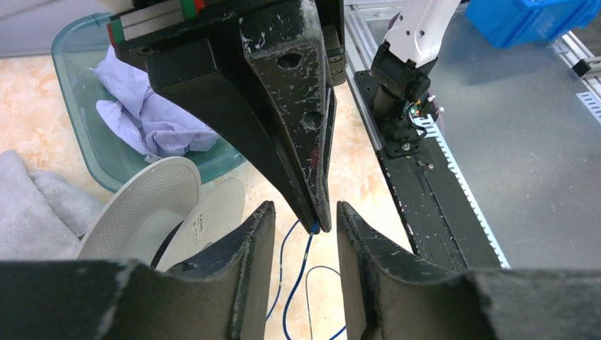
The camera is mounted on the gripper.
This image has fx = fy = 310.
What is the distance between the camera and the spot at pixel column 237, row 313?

0.068 m.

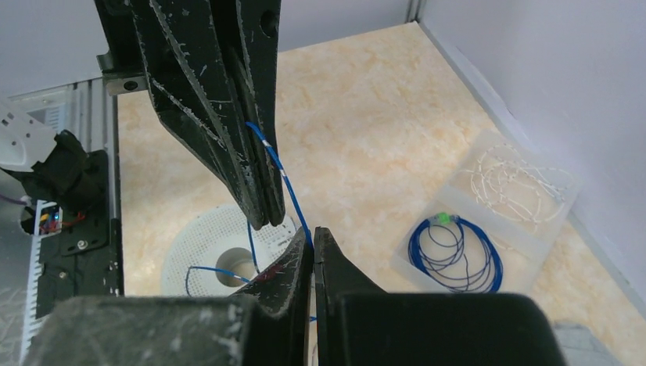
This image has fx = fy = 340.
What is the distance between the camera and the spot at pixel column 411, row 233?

0.532 m.

